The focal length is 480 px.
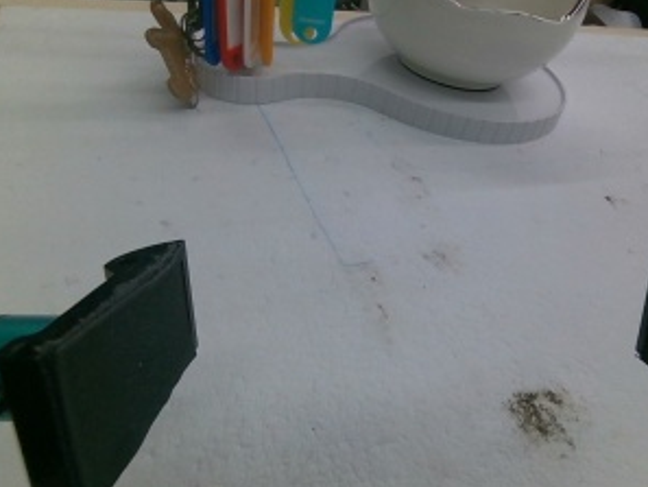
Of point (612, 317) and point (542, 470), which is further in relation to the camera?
point (612, 317)

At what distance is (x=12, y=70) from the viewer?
262 mm

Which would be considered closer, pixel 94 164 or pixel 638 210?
pixel 94 164

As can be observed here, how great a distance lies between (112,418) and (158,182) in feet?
0.525

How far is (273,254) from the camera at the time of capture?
0.191 metres

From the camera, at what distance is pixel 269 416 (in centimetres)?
14.4

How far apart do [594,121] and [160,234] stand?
0.309 m

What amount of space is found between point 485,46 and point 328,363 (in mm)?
196

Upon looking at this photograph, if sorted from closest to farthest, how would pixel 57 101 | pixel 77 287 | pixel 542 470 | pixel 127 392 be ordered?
pixel 127 392, pixel 542 470, pixel 77 287, pixel 57 101

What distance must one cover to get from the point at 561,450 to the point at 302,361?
8.8cm

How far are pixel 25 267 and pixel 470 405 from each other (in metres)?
0.158

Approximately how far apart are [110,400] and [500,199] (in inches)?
8.48

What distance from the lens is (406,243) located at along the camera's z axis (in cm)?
20.6

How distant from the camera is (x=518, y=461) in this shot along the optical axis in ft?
0.463

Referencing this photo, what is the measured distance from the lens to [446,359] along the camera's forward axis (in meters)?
0.165

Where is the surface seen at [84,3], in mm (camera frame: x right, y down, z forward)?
(-187, -188, 385)

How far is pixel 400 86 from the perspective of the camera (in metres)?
0.286

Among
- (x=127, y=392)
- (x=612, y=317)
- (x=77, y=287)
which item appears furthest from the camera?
(x=612, y=317)

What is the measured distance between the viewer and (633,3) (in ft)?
7.495

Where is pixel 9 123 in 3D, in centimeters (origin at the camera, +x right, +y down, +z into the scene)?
(-14.3, -5.5, 22.9)

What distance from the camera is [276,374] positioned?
0.153m

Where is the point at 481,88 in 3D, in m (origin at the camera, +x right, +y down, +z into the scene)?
(0.101, -0.100, 0.295)

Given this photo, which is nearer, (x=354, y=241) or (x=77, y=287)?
(x=77, y=287)
